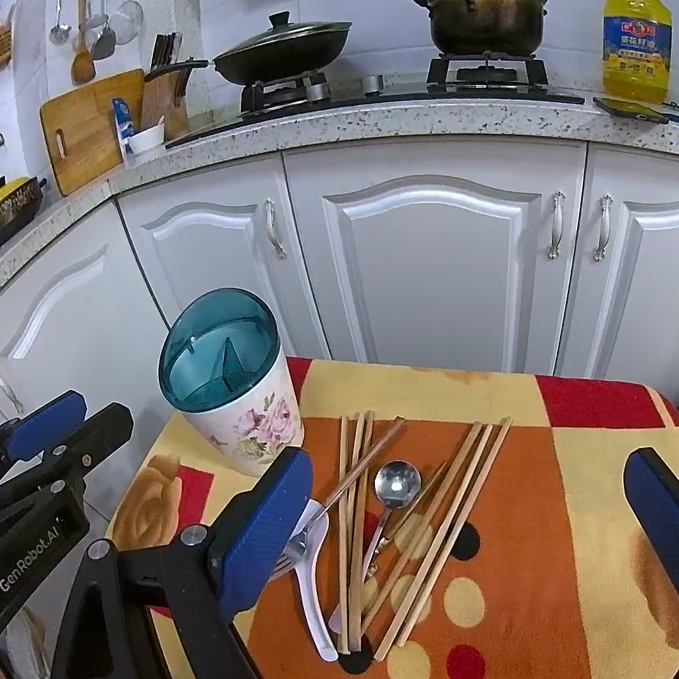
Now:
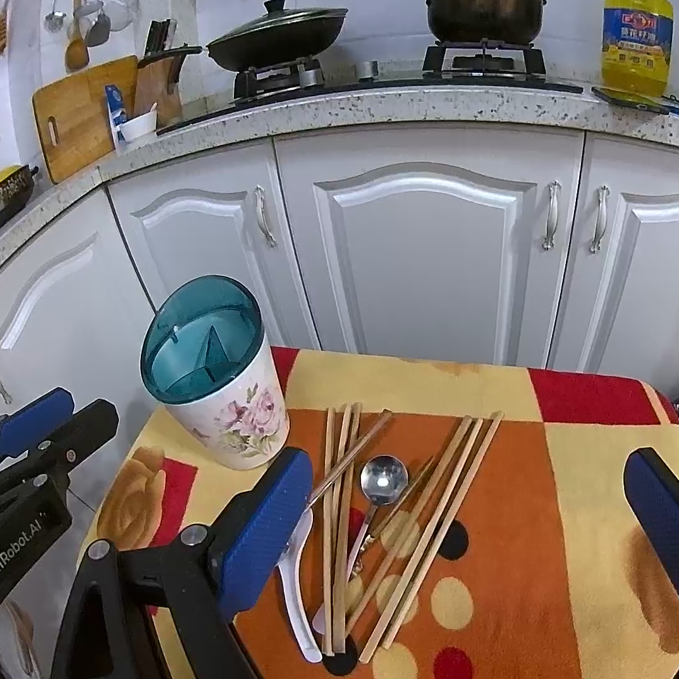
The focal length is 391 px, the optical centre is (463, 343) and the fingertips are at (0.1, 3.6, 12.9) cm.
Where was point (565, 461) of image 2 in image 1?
[573, 464]
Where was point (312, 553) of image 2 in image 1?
[328, 555]
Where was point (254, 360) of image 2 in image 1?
[271, 370]
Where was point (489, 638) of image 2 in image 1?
[500, 636]
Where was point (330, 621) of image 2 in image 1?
[346, 621]
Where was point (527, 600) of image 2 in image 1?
[537, 599]
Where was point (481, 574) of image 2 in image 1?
[492, 574]
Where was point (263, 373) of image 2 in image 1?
[280, 383]
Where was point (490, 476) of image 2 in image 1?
[500, 479]
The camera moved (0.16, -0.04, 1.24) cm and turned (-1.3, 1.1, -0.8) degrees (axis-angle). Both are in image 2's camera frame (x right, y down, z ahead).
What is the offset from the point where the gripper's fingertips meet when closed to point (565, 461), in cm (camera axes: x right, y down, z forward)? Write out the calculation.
In image 1: (573, 464)
Lens distortion: small
Corrected for the turn = (573, 464) rotated by (1.3, -1.1, 0.8) degrees = (563, 455)
Disparity in y = 455 − 461 = -6 px, too small to triangulate
Estimated depth ≈ 32.9 cm
Right of the camera ≈ 9.1 cm
Down from the camera ≈ 10.5 cm
Offset = (right, down, depth) − fingertips = (9.1, 10.5, 32.9) − (0.1, 3.6, 12.9) = (9.0, 6.9, 20.0) cm
If I closed now, would that point be between the fingertips? no
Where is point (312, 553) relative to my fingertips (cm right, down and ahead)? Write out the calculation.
In image 1: (328, 555)
Lens distortion: large, but it mostly cancels out here
Corrected for the turn = (328, 555) rotated by (1.3, -1.1, 0.8) degrees = (318, 543)
Disparity in y = 543 − 553 = -10 px
Pixels from centre = 543 − 343 = 200 px
Depth = (focal length × move down − pixels from centre × move ahead) ÷ disparity = (391 × (-0.04) − 200 × 1.24) ÷ (-10) = (-15.64 − 248) ÷ (-10) = -263.64 ÷ (-10) = 26.4 cm
Right of the camera ≈ -12.1 cm
Down from the camera ≈ 16.8 cm
Offset = (right, down, depth) − fingertips = (-12.1, 16.8, 26.4) − (0.1, 3.6, 12.9) = (-12.2, 13.2, 13.5) cm
If I closed now, would that point be between the fingertips? no
